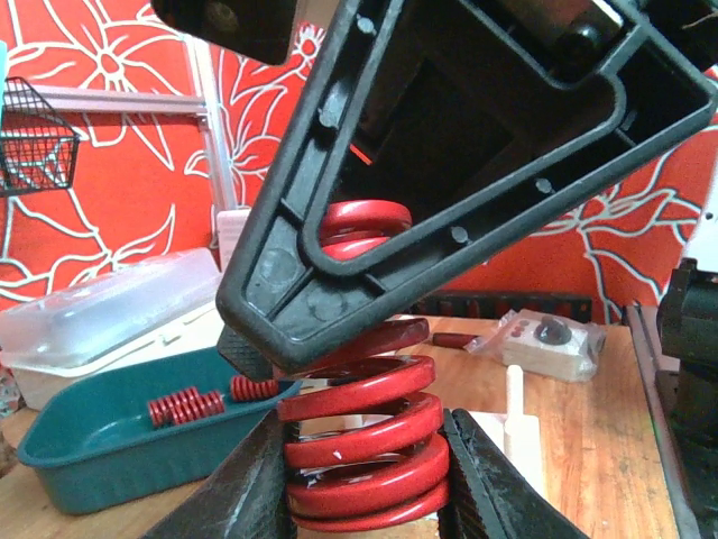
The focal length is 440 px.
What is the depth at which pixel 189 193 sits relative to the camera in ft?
2.787

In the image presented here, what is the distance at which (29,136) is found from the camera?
1.831 ft

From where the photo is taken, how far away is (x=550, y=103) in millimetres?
74

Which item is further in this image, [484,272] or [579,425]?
[484,272]

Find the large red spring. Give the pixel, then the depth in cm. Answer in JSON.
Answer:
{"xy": [357, 404], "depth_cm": 7.7}

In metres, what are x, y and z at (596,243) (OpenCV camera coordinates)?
(0.348, -0.048, 0.659)

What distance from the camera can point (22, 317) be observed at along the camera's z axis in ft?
1.626

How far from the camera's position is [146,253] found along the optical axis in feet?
2.518

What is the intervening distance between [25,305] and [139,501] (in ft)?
0.994

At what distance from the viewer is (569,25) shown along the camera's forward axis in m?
0.067

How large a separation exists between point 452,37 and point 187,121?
34.75 inches

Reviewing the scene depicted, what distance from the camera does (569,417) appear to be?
1.376 ft

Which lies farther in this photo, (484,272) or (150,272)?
(484,272)

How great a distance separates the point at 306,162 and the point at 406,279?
21 mm

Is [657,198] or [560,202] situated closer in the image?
[560,202]

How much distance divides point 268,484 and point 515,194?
0.189 ft

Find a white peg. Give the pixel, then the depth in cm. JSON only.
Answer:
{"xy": [514, 410], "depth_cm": 37.7}

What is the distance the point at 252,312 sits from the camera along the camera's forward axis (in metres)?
0.055

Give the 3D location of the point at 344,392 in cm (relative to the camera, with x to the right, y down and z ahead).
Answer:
(-0.4, 2.1, 7.8)
